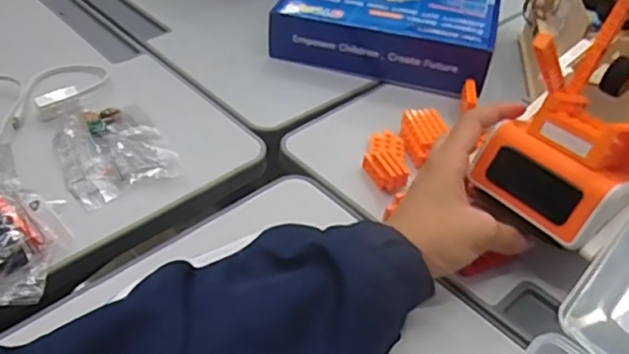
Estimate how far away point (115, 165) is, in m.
0.498
